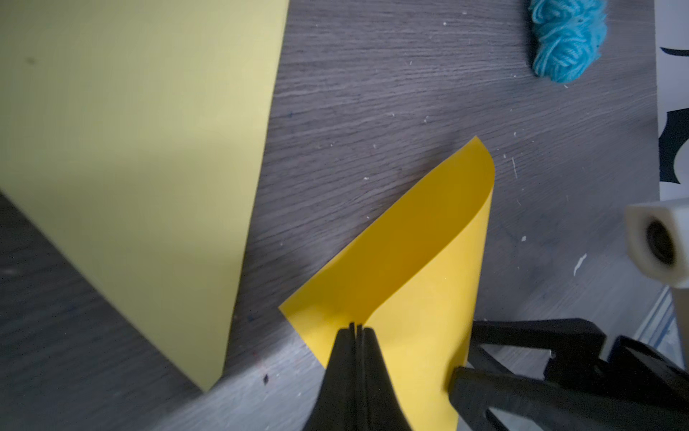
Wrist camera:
Operator: Tell me how far it is between the spot at pixel column 388, row 363 and the spot at pixel column 198, row 207. Give it in centimeters. A rough figure will do. Don't use digits.
Robot: Ten centimetres
Operator: What's the length of the vector from the spot at pixel column 372, row 94 to the spot at pixel column 254, row 298 (centimeters)? A rough figure will do. Don't use digits.
Robot: Eleven centimetres
Operator: What distance is the spot at pixel column 523, row 336 from the camera at (centimeters)? A rough figure will do. Don't use digits.
Robot: Fourteen centimetres
Operator: Give an estimate of the distance between the spot at pixel column 523, row 336 and the spot at pixel column 286, row 62. Give it in centimeters. A rough figure will do. Don't use digits.
Robot: Eighteen centimetres
